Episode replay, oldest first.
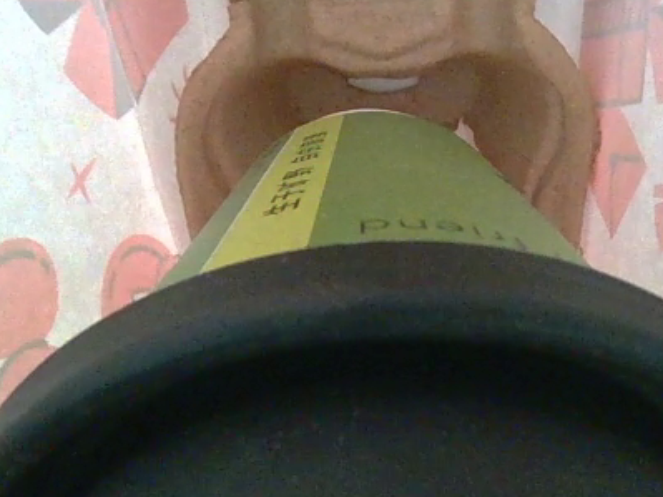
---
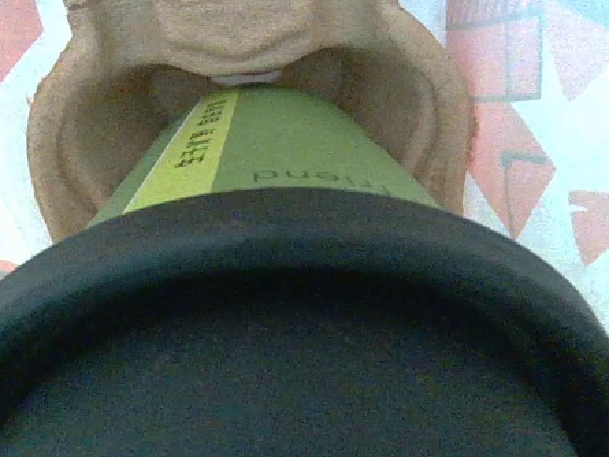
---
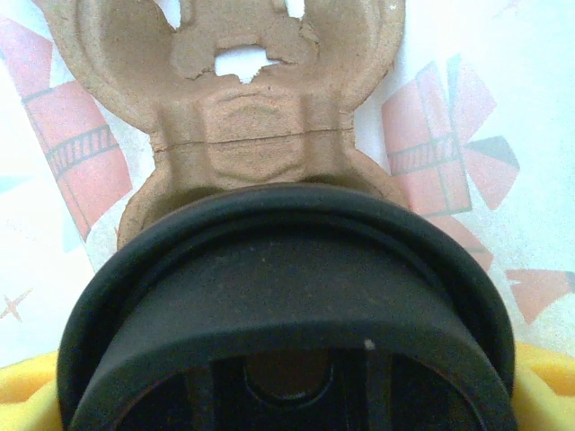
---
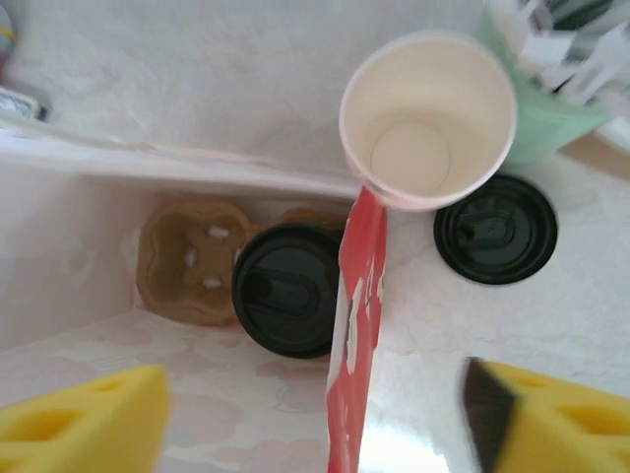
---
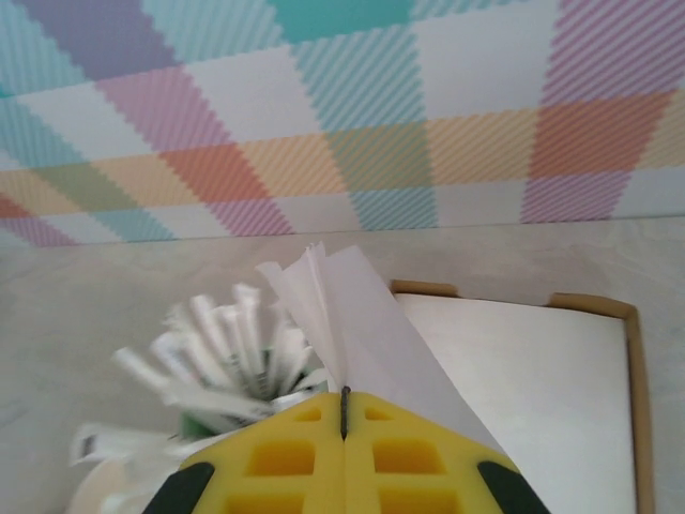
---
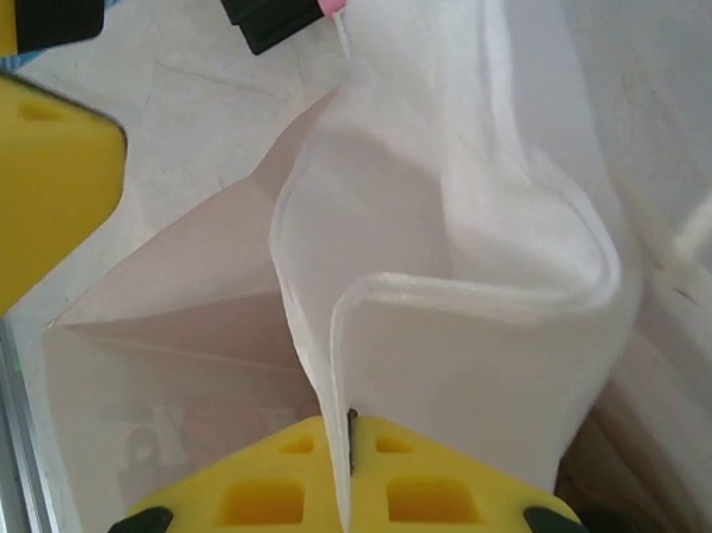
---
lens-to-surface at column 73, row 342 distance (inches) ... 5.0
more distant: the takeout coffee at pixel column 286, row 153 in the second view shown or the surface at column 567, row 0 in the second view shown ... surface at column 567, row 0 in the second view shown
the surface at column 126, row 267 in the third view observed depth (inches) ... 2.4
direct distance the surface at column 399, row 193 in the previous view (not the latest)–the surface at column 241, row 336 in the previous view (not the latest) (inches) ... 9.3
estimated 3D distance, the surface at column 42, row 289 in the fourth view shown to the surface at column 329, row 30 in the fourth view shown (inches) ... 12.8
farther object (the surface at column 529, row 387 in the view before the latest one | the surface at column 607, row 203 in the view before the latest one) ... surface at column 607, row 203 in the view before the latest one
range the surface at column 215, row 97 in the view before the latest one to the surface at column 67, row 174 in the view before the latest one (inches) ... 9.3
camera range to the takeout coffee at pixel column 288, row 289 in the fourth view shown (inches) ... 9.5
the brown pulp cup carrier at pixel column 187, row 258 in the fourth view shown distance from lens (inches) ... 15.0
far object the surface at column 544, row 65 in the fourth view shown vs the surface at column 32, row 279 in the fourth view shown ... surface at column 32, row 279 in the fourth view shown
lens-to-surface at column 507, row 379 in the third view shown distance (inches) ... 2.5
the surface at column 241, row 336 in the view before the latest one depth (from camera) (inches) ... 11.1
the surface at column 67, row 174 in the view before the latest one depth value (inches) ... 18.4
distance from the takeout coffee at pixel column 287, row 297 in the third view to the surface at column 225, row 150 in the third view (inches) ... 2.5
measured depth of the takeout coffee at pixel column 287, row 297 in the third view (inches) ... 2.0
